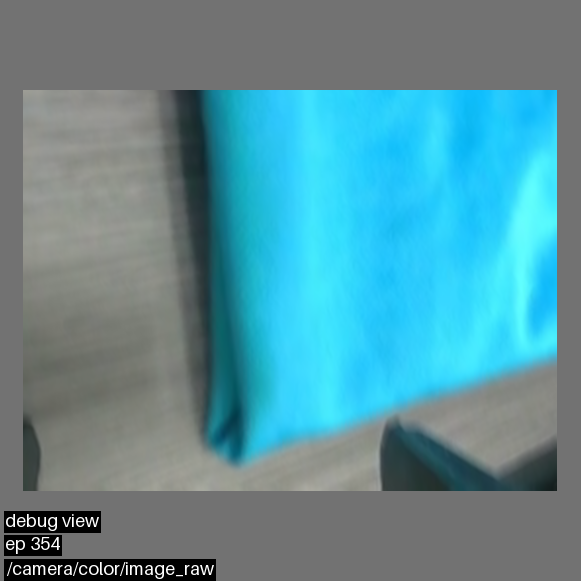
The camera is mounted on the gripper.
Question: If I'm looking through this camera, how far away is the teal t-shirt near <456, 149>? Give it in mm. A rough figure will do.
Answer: Looks like 207 millimeters.

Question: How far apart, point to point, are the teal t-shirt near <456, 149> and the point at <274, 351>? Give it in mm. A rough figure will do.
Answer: About 75 millimeters, straight-line.

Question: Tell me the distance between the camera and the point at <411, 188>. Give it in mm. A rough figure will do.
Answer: I'd estimate 198 millimeters.

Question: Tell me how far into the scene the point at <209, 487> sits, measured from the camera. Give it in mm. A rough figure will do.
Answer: The camera is 188 millimeters from the point at <209, 487>.

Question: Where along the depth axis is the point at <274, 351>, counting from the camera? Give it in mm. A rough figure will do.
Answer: About 177 millimeters.

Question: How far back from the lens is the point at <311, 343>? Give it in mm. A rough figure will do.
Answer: I'd say 184 millimeters.

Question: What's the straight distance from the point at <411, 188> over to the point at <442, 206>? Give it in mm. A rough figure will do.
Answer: My estimate is 12 millimeters.

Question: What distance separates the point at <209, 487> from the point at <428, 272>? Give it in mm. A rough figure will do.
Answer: I get 79 millimeters.

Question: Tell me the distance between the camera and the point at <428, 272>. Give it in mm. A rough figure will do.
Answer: About 204 millimeters.

